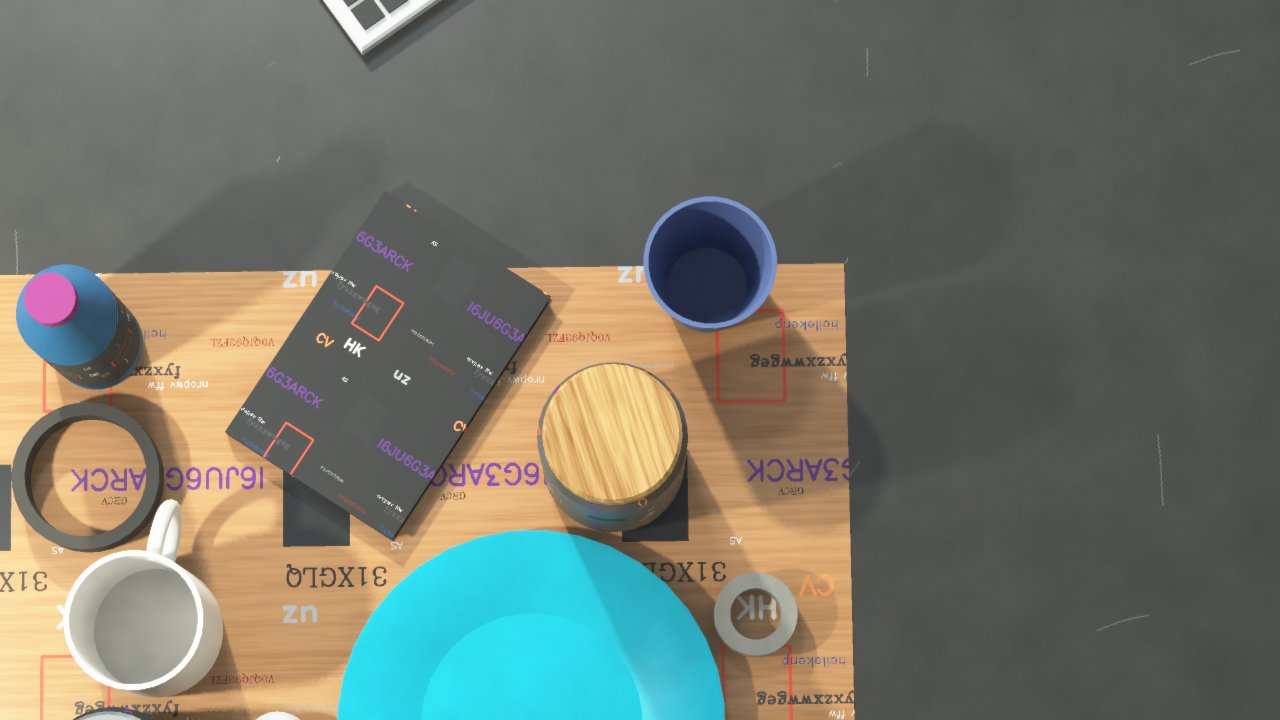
How far does the camera sit from point (581, 617)?
=> That's 222 centimetres.
Where along the depth axis is the book at (388, 365), counting from the camera?
=> It's 223 centimetres away.
Looking at this photo, what's the depth of the cup at (710, 263)?
=> Roughly 225 centimetres from the viewpoint.
What's the z-distance of point (1102, 451) from the camera?
=> 224 centimetres from the camera.
Please give distance of the book at (388, 365) from the cup at (710, 263).
=> Looks like 21 centimetres.
So how far away from us is point (332, 309) in this picture?
=> About 224 centimetres from the camera.
